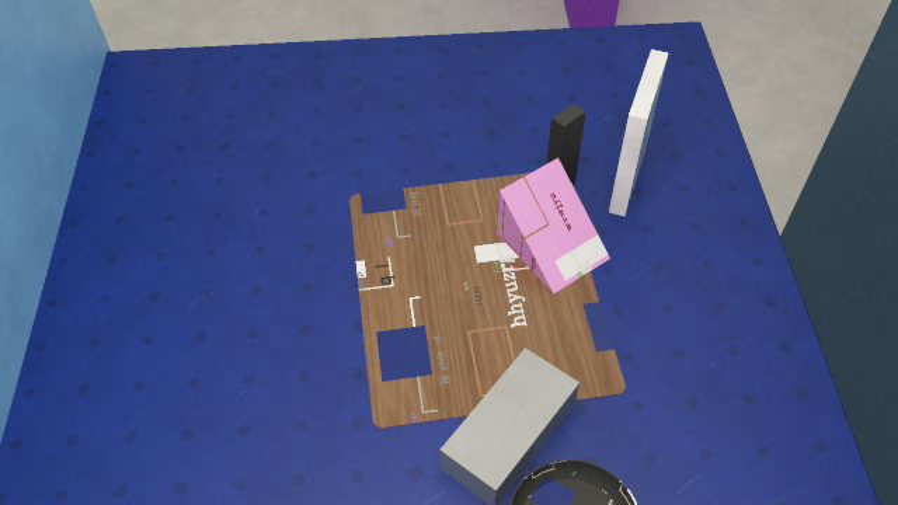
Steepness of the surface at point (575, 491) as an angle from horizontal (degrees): 0
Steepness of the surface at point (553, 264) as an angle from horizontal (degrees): 37
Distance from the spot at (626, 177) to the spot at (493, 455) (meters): 0.34
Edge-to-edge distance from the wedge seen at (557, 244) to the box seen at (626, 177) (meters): 0.04
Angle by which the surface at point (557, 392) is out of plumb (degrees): 90
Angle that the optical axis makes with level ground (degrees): 53
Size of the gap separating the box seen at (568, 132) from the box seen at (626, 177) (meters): 0.05
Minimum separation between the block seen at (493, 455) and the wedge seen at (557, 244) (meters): 0.10
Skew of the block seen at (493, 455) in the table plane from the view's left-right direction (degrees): 52
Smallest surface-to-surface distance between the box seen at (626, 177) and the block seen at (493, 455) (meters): 0.23
